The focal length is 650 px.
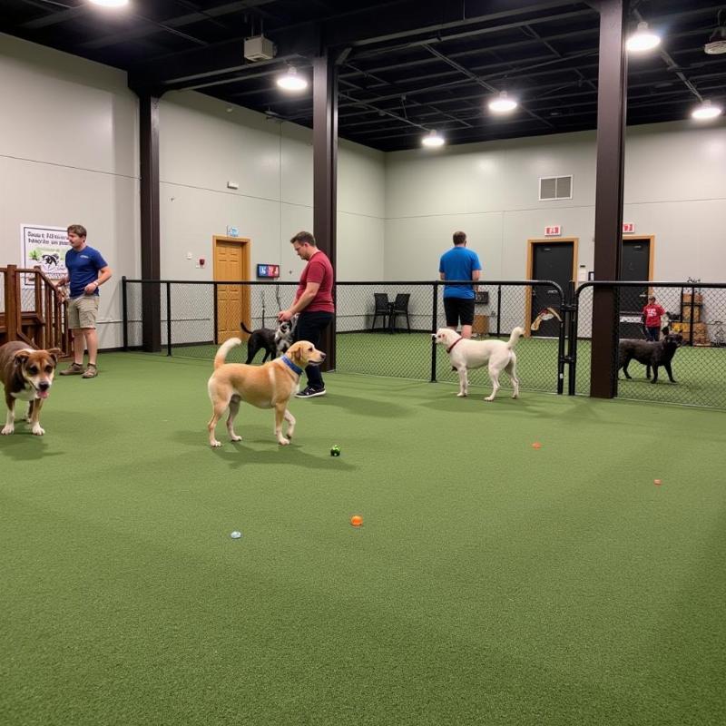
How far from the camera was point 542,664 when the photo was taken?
203cm

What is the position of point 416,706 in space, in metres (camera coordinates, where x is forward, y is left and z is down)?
(1.82, -0.15, 0.96)

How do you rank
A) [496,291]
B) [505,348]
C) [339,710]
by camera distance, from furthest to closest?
1. [496,291]
2. [505,348]
3. [339,710]

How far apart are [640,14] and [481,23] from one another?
2268mm

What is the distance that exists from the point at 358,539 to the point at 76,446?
276 centimetres

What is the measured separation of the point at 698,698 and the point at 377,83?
12435 mm

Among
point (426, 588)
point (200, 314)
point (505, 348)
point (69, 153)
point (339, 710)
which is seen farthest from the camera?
point (200, 314)

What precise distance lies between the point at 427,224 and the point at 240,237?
5.73 metres

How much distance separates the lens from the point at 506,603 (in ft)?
8.00

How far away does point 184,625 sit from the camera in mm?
2250

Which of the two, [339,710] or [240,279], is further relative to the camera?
[240,279]

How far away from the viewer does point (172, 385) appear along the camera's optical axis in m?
7.85

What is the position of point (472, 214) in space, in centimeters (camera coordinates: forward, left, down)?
(1686, -282, -382)

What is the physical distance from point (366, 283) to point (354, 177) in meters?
9.08

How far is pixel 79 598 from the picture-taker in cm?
244

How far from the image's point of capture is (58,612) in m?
2.34

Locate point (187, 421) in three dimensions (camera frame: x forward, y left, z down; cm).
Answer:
(575, 154, 51)

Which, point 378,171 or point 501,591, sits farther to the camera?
point 378,171

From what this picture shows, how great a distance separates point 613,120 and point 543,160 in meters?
9.20

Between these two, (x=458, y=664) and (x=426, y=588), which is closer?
(x=458, y=664)

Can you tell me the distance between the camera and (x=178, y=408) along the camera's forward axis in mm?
6344

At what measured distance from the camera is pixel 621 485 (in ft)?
13.0

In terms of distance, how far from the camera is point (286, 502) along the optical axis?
360cm
